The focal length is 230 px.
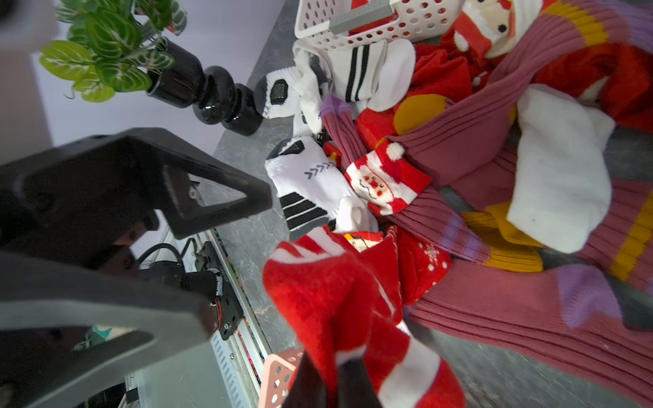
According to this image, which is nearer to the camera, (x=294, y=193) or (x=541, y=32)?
(x=541, y=32)

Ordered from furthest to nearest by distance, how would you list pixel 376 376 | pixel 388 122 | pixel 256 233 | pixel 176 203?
pixel 256 233, pixel 388 122, pixel 176 203, pixel 376 376

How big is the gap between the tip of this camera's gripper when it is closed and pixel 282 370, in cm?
23.0

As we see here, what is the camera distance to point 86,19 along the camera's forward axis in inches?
9.61

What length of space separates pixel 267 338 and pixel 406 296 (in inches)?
10.48

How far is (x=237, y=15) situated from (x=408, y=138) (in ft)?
1.65

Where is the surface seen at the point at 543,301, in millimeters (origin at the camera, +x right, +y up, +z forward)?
(182, -81, 193)

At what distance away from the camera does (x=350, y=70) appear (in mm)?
330

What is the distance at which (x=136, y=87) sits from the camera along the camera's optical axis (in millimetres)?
276

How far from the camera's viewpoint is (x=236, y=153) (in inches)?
20.44

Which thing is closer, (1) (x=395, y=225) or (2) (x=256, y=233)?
(1) (x=395, y=225)

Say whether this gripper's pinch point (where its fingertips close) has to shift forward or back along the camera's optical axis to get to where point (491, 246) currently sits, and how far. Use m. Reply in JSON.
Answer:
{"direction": "forward", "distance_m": 0.105}

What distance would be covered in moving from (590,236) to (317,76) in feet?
1.10

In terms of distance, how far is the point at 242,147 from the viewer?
508 mm

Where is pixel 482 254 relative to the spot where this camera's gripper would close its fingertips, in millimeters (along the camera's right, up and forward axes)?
(133, 5, 103)

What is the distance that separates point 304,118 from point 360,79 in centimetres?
10.9

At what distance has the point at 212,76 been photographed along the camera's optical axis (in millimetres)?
409

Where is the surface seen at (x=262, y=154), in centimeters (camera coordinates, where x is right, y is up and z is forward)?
(-13.3, 8.3, 46.3)

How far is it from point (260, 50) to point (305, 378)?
644 millimetres

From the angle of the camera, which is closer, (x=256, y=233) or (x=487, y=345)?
(x=487, y=345)

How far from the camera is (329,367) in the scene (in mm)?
64

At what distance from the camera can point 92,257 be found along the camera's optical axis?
4.06 inches

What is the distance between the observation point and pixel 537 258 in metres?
0.19

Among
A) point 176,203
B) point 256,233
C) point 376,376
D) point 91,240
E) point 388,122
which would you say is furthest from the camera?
point 256,233

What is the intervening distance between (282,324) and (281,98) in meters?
0.37

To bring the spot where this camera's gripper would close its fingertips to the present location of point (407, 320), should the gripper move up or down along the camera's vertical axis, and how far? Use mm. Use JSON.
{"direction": "down", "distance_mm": 76}

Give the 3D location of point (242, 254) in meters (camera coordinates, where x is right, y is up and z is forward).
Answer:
(-0.170, -0.103, 0.453)
